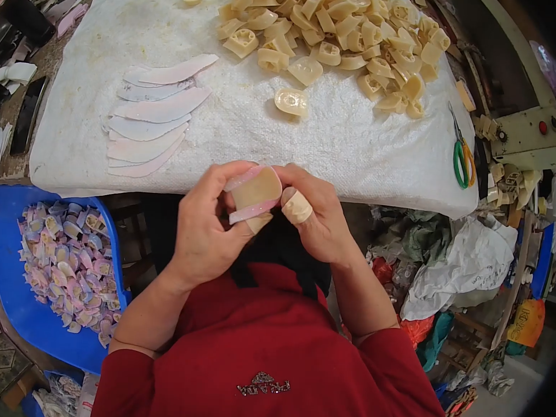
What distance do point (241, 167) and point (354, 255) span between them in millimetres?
150

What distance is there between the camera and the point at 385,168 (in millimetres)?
306

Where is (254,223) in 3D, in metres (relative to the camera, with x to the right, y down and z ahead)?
(-0.021, 0.013, 0.195)

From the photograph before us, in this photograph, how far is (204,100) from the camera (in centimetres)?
25.1

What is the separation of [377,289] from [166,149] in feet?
1.052

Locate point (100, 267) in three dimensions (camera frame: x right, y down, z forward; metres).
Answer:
(-0.412, 0.140, 0.377)

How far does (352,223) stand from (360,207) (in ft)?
0.300

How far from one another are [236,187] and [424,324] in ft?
4.143

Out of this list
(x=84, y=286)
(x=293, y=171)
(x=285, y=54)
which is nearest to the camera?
(x=293, y=171)

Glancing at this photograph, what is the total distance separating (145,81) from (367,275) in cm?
39.1

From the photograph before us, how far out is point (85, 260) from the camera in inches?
13.67

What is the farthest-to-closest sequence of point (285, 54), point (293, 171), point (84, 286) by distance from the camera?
point (84, 286), point (285, 54), point (293, 171)

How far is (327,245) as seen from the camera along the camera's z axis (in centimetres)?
20.1

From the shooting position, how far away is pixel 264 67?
261 mm

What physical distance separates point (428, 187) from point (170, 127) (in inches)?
16.97

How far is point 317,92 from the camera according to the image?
0.284 m

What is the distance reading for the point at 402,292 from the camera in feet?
3.190

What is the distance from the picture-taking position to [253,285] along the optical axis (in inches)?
12.90

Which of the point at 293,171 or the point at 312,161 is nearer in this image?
the point at 293,171

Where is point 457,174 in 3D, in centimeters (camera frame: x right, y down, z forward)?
(38.7, -7.2, 34.6)

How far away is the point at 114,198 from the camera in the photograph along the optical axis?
33.80 inches
